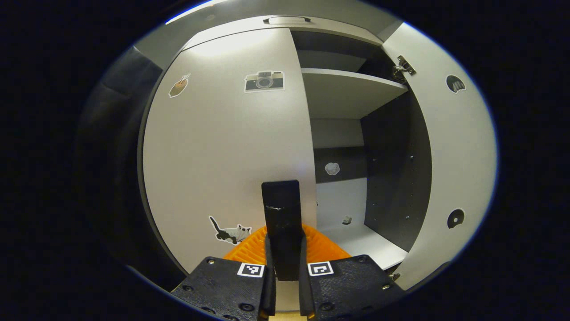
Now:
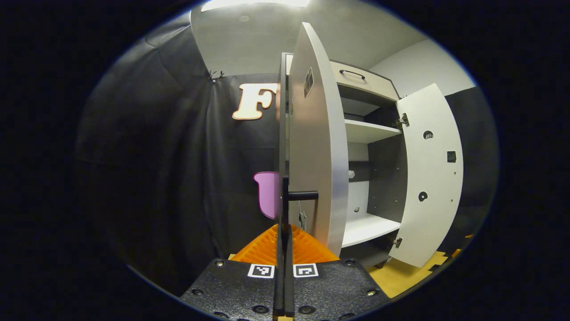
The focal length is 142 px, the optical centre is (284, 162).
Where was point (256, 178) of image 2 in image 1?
hidden
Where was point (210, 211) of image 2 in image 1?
hidden
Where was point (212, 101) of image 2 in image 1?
hidden
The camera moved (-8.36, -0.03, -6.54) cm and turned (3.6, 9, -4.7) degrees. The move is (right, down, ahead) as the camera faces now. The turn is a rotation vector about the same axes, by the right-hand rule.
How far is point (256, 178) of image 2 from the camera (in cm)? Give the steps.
In image 1: hidden, so can't triangulate
Estimated depth ~ 24.2 cm
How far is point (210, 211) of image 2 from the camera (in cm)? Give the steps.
In image 1: hidden, so can't triangulate
Estimated depth ~ 22.9 cm
